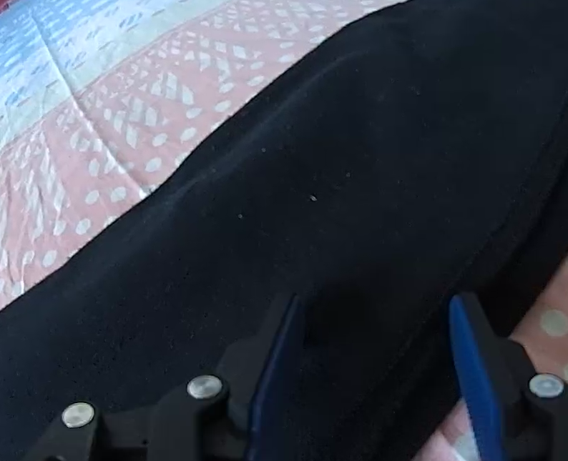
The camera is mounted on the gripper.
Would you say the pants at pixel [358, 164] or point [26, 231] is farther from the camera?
Point [26, 231].
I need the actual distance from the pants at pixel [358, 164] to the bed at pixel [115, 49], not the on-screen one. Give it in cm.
Approx. 33.3 centimetres.
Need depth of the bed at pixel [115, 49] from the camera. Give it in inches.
Approx. 15.4 inches.
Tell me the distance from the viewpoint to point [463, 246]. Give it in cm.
Approx. 14.3 centimetres.
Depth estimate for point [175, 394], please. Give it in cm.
Approx. 8.0 centimetres.
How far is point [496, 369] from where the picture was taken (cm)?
Approx. 7.8 centimetres.
